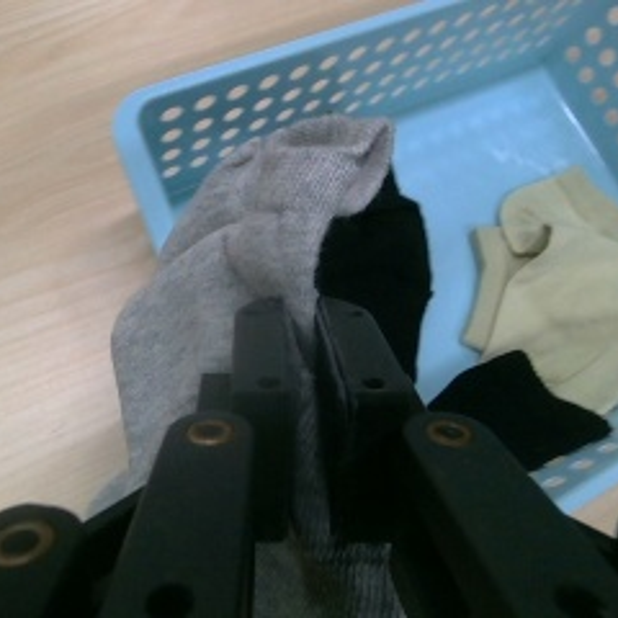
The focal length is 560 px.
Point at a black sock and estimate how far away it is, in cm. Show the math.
Location: (495, 392)
Edge pixels: (464, 370), (563, 453)
Apparent size = sqrt((563 - 464)^2 + (453 - 370)^2) = 129 px
Real size ≈ 6.1 cm
Depth = focal length * real size / apparent size = 560 * 6.1 / 129 = 26.5 cm
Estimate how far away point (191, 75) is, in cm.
21.7
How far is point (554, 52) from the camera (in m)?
0.339
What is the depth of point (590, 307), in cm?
29.7
